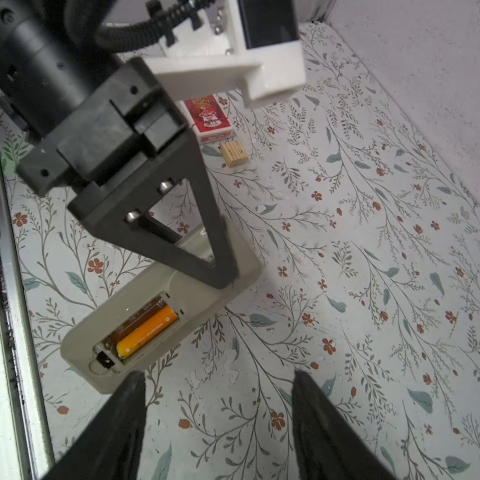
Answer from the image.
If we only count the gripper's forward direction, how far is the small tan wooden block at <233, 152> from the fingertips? 12.8 inches ahead.
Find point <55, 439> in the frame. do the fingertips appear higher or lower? The fingertips are higher in the frame.
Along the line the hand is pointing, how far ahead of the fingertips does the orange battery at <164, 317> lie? Still 2.5 inches.
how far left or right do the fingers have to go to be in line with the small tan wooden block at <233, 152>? For the small tan wooden block at <233, 152>: 1.0 inches to the right.
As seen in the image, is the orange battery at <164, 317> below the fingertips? No.
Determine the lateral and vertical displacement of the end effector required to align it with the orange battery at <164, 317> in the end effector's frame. Aligning the claw with the orange battery at <164, 317> in the gripper's own frame takes 1.2 inches to the left and 1.1 inches down.
